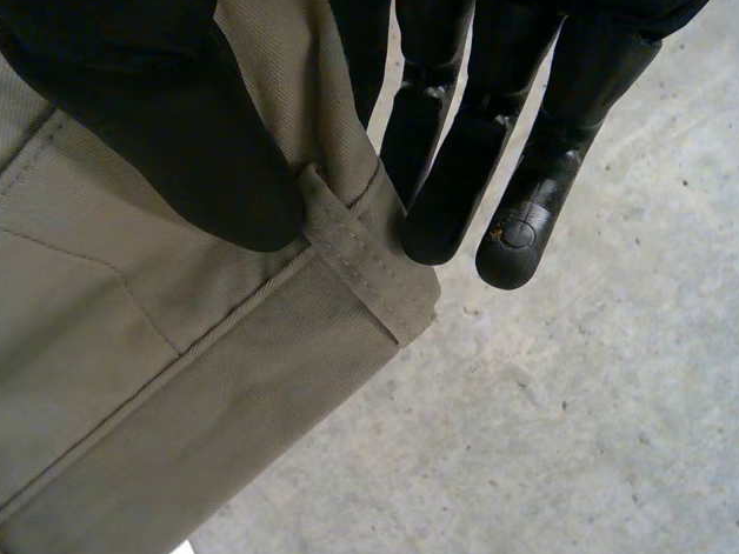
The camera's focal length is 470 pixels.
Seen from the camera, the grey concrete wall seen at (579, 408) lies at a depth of 668 mm.
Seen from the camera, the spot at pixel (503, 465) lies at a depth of 670 mm.
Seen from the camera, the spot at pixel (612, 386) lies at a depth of 667 mm.
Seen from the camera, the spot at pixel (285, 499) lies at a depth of 713 mm.
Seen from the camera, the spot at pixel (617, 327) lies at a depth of 684 mm.
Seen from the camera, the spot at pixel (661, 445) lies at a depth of 638 mm.
